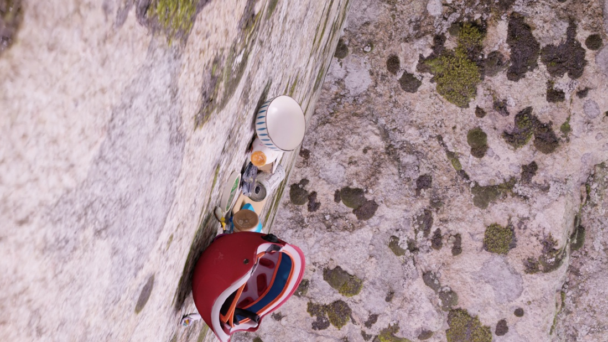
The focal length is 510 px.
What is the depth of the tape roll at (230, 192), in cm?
102.7
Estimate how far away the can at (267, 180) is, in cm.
127.7
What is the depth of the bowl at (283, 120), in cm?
106.8
